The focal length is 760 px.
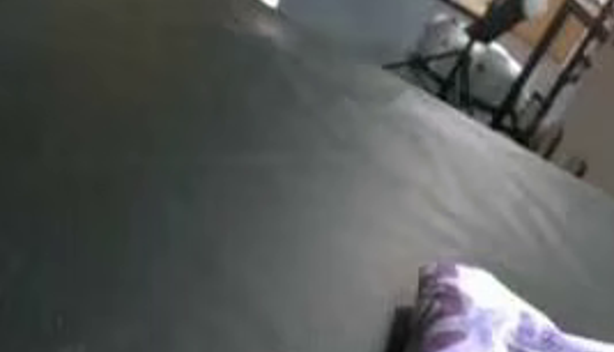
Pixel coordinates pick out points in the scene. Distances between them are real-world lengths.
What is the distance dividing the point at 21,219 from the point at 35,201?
11 millimetres

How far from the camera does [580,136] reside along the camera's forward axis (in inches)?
66.60

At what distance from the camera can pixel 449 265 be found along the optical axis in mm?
271

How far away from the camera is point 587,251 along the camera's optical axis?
1.414ft

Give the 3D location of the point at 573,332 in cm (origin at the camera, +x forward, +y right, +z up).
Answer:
(33.6, 12.4, -7.3)

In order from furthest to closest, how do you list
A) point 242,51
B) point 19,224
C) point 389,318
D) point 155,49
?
1. point 242,51
2. point 155,49
3. point 389,318
4. point 19,224

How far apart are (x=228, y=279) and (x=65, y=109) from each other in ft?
0.32

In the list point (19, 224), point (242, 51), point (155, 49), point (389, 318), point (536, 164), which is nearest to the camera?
point (19, 224)

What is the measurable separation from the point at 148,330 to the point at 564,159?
64.50 inches

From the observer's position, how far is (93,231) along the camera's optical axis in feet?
0.81

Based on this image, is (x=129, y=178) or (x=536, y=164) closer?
(x=129, y=178)

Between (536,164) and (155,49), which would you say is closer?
(155,49)

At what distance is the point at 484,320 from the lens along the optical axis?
0.809 ft

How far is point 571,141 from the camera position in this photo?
1724 millimetres

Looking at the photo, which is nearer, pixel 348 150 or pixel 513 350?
pixel 513 350

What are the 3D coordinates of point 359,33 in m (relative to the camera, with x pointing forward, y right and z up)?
(3.857, 0.279, 0.719)

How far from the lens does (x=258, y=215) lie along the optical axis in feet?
0.98

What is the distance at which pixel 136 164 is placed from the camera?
0.29 meters

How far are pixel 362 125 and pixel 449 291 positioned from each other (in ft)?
0.61

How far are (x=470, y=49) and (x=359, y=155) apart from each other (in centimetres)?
313.3

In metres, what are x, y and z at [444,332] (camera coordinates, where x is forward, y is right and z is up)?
(0.237, 0.044, -0.050)

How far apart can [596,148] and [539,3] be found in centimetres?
215.1

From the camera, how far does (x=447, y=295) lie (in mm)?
254
